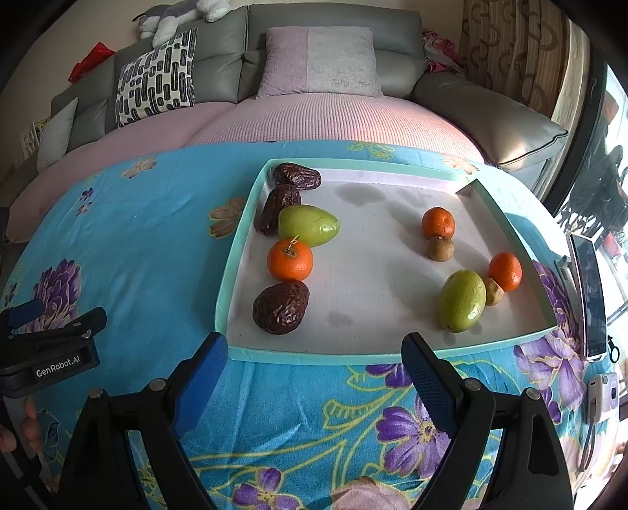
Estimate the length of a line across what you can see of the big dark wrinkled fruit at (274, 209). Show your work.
Actual size ≈ 5.6 cm
Edges: (258, 229), (295, 186)
Size in the image = sqrt((295 - 258)^2 + (229 - 186)^2) = 57 px
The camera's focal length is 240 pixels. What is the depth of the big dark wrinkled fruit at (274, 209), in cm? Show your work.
Distance from the camera = focal length * actual size / size in the image = 240 * 5.6 / 57 = 23.6 cm
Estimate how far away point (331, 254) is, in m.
0.216
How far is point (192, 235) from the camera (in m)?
0.237
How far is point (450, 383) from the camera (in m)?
0.068
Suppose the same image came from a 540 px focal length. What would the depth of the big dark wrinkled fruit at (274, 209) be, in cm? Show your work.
Distance from the camera = focal length * actual size / size in the image = 540 * 5.6 / 57 = 53.1 cm
